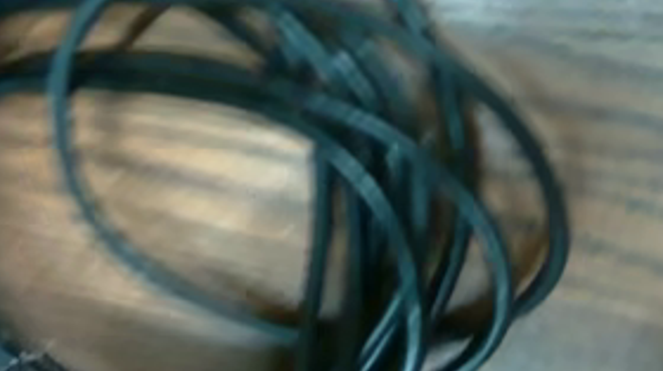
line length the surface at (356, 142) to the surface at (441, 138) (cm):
1.8
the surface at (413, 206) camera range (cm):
14.4
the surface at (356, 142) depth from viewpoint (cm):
14.6
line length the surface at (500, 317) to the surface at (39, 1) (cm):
11.4
